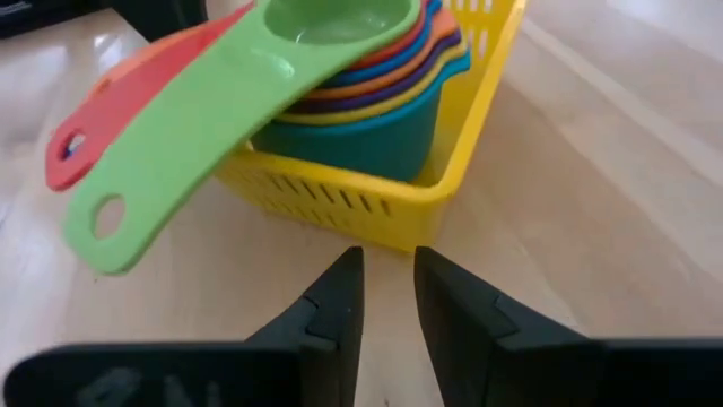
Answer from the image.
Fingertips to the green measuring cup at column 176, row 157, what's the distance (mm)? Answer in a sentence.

The distance from the fingertips to the green measuring cup at column 176, row 157 is 66 millimetres.

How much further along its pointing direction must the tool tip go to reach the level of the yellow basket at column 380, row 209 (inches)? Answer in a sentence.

The axial distance from the jaws to the yellow basket at column 380, row 209 is 0.3 inches.

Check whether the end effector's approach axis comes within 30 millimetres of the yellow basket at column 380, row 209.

yes

